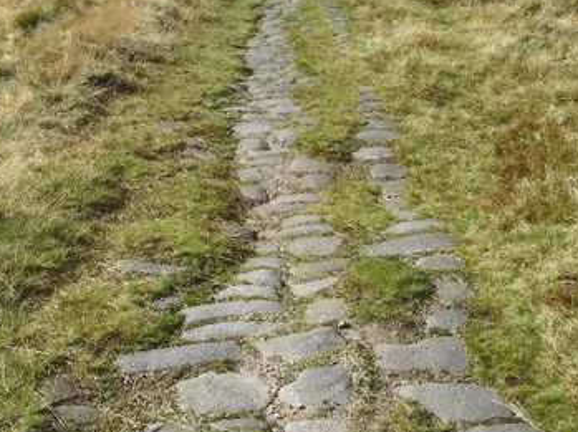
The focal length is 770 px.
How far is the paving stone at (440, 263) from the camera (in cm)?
559.8
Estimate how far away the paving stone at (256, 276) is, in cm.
559.4
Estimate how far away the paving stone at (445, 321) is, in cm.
491.8
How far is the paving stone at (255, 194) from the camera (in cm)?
714.5
